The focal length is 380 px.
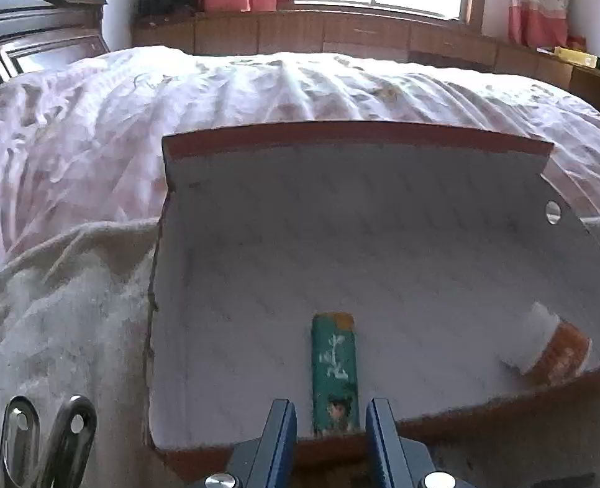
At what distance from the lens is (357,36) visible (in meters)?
2.075

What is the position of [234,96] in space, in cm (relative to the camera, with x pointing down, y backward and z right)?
(-21.1, -51.0, -9.4)

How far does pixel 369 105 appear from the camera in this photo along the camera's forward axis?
468 millimetres

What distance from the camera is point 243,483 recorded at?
7.1 centimetres

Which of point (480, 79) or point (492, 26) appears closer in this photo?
point (480, 79)

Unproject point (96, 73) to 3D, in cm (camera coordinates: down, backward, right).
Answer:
(-40.2, -71.4, -45.7)

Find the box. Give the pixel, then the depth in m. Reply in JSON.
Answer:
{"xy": [358, 193], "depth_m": 0.258}

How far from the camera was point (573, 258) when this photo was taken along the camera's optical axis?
0.231m

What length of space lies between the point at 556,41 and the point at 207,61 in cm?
244.3

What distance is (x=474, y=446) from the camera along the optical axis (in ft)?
0.521

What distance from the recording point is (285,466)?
0.082m

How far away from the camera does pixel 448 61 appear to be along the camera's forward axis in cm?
213.0

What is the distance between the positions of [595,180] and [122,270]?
1.700 ft

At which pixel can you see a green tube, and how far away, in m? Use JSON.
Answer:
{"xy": [333, 370], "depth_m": 0.182}

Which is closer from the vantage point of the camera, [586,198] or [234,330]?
[234,330]

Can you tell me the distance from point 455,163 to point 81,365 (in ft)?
0.899

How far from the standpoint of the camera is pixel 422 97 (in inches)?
19.79

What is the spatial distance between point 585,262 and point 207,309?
26.3 cm

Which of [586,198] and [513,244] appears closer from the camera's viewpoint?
[513,244]
